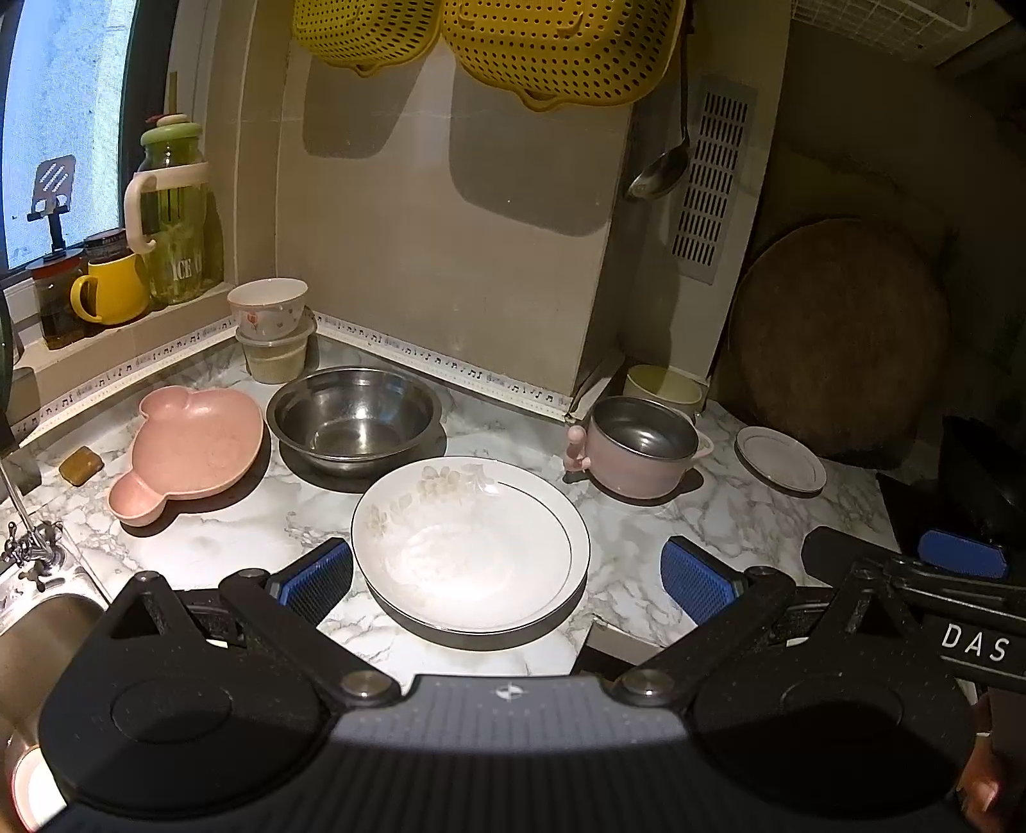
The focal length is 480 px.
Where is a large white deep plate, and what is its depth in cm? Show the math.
Pixel: (471, 545)
Edge pixels: (352, 530), (589, 561)
Apparent size = √((589 - 352)² + (561 - 530)²) = 239 px
Physical size ≈ 20.2 cm
Distance from the camera = focal length × physical size / apparent size = 480 × 20.2 / 239 = 40.6 cm
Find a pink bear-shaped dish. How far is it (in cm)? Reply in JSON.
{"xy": [190, 441], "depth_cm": 48.2}
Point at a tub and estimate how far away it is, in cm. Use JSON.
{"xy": [276, 361], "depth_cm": 60.3}
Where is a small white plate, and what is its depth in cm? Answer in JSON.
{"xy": [778, 459], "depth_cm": 63.8}
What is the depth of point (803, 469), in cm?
62.6
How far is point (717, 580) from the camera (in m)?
0.106
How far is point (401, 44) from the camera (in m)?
0.392
